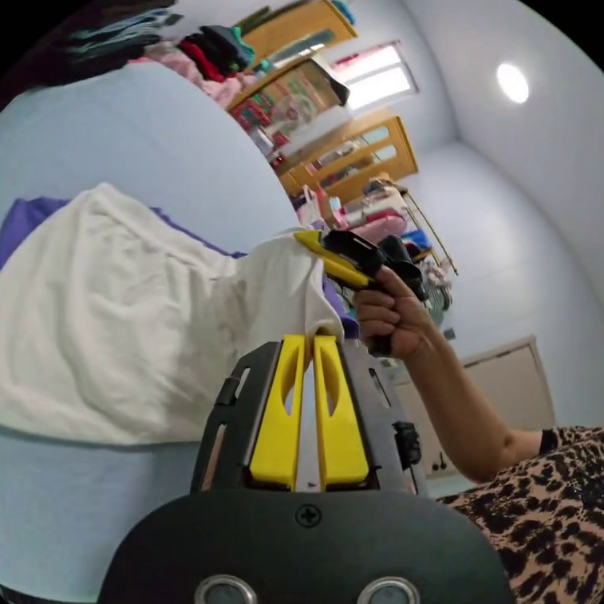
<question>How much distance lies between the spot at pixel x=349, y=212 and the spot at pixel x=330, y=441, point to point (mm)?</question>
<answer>3001 millimetres.</answer>
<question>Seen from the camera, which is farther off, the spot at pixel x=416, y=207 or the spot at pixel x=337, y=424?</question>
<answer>The spot at pixel x=416, y=207.</answer>
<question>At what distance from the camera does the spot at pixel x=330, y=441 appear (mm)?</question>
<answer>63 millimetres.</answer>
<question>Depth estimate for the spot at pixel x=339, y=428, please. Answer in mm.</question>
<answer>68 millimetres.</answer>
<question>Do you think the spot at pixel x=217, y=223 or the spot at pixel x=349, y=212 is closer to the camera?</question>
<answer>The spot at pixel x=217, y=223.</answer>
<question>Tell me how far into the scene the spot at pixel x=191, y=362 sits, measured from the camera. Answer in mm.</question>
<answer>294 millimetres.</answer>
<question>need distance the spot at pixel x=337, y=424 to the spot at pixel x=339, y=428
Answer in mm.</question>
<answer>2 millimetres.</answer>
